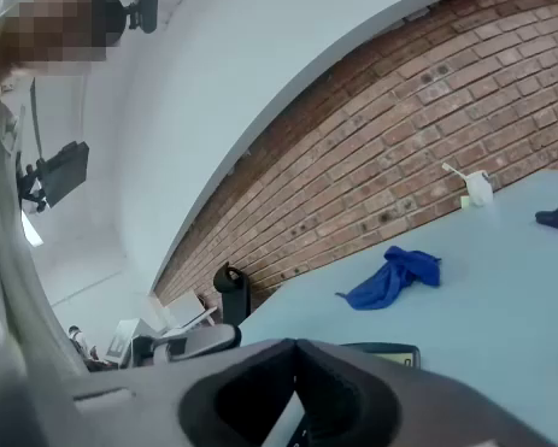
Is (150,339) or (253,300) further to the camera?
(253,300)

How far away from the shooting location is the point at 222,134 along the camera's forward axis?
2.668 ft

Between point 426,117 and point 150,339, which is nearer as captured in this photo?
point 150,339

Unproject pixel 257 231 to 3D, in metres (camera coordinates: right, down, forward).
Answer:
(-0.123, 0.047, 1.034)

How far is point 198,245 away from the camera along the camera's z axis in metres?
1.471

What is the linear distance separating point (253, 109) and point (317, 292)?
740 mm

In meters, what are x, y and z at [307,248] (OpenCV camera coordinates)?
(0.139, 0.121, 0.865)

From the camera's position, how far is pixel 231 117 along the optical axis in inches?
29.82

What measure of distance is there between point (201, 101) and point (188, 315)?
5.593 ft

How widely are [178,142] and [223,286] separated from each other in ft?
3.054

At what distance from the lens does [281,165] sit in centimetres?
84.2

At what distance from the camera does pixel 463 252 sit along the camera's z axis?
0.281 meters

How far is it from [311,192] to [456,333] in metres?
0.699

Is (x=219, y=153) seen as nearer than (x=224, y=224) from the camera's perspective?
Yes

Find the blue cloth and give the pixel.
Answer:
(394, 277)

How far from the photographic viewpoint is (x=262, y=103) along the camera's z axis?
65.8 centimetres

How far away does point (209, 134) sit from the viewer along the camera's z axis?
2.833ft

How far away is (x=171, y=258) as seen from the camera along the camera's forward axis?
6.331 ft
